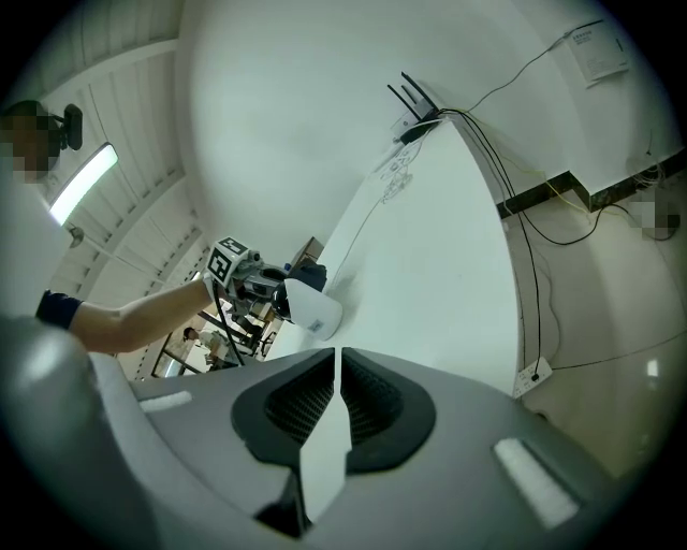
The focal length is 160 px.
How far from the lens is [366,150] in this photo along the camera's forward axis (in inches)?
32.47

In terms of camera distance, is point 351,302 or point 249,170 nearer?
point 351,302

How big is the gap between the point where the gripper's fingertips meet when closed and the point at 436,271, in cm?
12.8

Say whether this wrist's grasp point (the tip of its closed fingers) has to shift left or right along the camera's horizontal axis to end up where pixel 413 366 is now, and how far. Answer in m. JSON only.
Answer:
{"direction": "right", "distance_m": 0.045}

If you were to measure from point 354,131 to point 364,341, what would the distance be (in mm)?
1034

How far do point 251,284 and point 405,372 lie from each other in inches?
11.94

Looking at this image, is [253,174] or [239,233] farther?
[239,233]

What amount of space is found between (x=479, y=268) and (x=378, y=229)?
0.815ft

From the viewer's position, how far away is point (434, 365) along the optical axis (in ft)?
0.34

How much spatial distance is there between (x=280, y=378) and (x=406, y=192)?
1.276 feet

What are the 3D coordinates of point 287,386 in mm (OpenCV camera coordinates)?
(-25, 52, 62)

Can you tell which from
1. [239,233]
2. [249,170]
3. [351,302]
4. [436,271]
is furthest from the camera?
[239,233]

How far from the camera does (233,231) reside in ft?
7.49

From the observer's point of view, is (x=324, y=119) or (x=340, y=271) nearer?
(x=340, y=271)

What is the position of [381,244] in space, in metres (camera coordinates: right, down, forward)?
(0.072, -0.050, 0.294)

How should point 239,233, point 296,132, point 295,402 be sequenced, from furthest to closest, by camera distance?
point 239,233
point 296,132
point 295,402

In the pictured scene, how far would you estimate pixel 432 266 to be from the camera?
164mm

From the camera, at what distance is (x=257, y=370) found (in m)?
0.07

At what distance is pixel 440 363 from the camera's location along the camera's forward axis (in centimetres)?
10.1

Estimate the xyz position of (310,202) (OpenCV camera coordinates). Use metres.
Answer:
(-0.272, -0.592, 1.326)

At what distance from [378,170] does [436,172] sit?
579mm

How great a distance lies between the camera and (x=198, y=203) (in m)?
2.01

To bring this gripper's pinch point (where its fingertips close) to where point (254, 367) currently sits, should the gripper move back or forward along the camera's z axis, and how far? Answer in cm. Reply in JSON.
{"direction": "back", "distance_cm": 3.6}

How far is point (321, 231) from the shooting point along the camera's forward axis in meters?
1.59

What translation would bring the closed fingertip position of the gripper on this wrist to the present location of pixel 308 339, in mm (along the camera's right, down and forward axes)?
(-61, 86, 204)

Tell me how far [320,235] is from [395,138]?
1.17 metres

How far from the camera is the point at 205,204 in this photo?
1958mm
